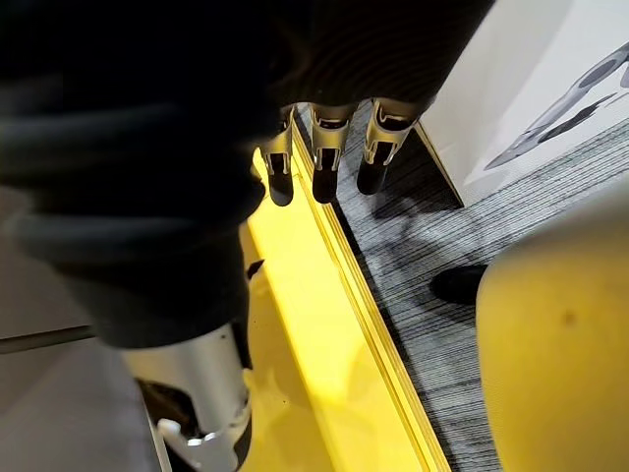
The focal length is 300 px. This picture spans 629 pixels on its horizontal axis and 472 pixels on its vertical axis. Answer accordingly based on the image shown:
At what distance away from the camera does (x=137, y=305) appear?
5.6 cm

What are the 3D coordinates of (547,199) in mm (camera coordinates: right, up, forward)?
(392, 77, 477)

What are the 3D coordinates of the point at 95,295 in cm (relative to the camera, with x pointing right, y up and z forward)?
(-3.9, -0.9, 5.5)

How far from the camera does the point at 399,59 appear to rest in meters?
0.063

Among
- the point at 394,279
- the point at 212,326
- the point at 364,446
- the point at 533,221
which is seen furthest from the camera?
the point at 394,279

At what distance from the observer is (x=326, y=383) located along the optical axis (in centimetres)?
43.3

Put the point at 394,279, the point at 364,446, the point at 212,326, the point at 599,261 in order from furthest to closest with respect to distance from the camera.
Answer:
1. the point at 394,279
2. the point at 364,446
3. the point at 599,261
4. the point at 212,326

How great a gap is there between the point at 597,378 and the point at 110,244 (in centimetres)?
14.4

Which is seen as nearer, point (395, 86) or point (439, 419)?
point (395, 86)

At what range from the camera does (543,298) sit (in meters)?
0.126

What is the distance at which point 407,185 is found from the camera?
0.587 meters

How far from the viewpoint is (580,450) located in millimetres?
97

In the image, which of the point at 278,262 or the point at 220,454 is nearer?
the point at 220,454

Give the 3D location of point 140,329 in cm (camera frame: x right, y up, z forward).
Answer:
(-3.2, -1.6, 5.8)

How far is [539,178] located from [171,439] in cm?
60.4

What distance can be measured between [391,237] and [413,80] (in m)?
0.557

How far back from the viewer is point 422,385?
587mm

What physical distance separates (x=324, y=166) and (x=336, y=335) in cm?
32.5

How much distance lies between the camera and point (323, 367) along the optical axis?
17.17 inches

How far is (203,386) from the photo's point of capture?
6.6 centimetres

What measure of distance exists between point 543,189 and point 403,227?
0.749 ft

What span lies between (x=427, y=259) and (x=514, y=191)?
7.13 inches

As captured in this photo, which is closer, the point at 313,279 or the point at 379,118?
the point at 379,118
